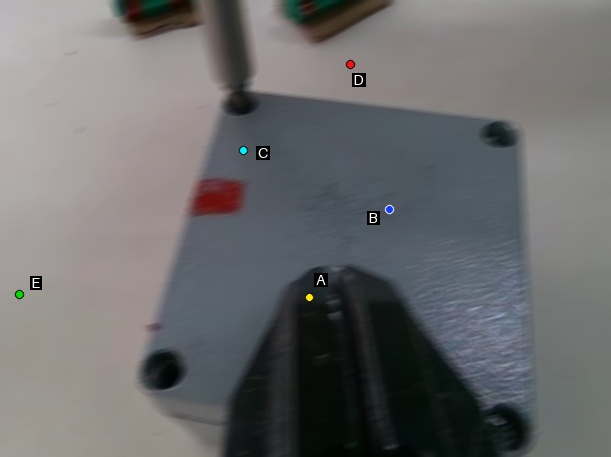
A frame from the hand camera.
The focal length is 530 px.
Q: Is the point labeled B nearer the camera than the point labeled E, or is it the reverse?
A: The point labeled B is nearer the lens.
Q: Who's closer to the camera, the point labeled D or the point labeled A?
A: The point labeled A is closer to the camera.
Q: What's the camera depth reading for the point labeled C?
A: Estimated at 11.1 centimetres.
